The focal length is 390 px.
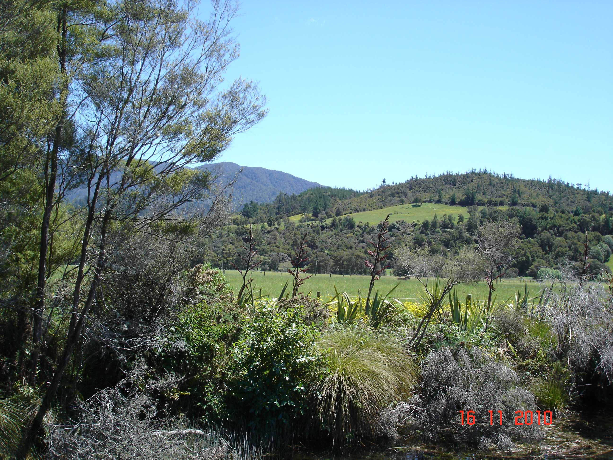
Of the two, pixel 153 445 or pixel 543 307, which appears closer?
pixel 153 445

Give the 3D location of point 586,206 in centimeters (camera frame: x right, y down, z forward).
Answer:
(3944, -335, 5562)

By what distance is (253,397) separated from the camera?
534 centimetres

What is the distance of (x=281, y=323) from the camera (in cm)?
543

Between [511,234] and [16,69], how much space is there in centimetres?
828

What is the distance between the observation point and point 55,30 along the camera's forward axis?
5.35m

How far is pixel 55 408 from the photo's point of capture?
16.7 ft

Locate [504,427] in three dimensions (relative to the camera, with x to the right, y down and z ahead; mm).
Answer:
(2770, 2774, 5535)

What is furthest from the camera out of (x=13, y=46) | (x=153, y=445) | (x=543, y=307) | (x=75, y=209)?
(x=543, y=307)

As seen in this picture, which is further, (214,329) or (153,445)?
(214,329)

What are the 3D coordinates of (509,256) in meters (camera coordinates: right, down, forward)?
(4.20, 0.54, 8.16)

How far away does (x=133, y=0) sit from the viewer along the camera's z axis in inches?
214

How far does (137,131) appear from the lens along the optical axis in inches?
200

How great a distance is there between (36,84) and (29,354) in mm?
3684

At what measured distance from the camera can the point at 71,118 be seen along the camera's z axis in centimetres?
525

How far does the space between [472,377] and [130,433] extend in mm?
4769

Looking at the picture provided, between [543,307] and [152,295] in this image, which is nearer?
[152,295]

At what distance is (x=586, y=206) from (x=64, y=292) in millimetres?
65729

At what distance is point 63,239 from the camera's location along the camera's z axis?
20.9ft

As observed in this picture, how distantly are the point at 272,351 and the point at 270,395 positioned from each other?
0.55 m

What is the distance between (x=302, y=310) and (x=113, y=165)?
3.27 meters

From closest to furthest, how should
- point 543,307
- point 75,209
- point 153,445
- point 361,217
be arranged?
point 153,445, point 75,209, point 543,307, point 361,217

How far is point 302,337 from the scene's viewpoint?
5.50 metres
